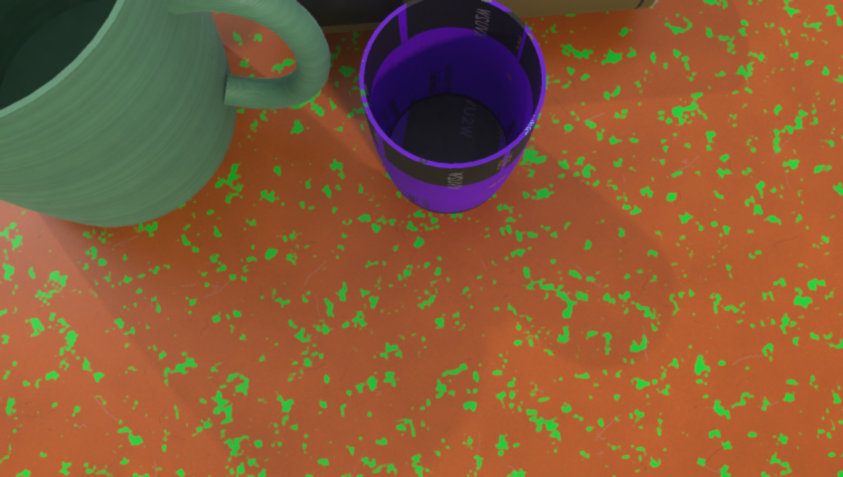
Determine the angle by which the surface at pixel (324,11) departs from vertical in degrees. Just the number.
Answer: 16
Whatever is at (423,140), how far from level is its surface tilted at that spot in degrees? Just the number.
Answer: 0
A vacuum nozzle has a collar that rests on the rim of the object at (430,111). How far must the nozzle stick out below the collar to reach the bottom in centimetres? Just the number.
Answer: 6.8
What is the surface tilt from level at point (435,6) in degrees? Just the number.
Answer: 90
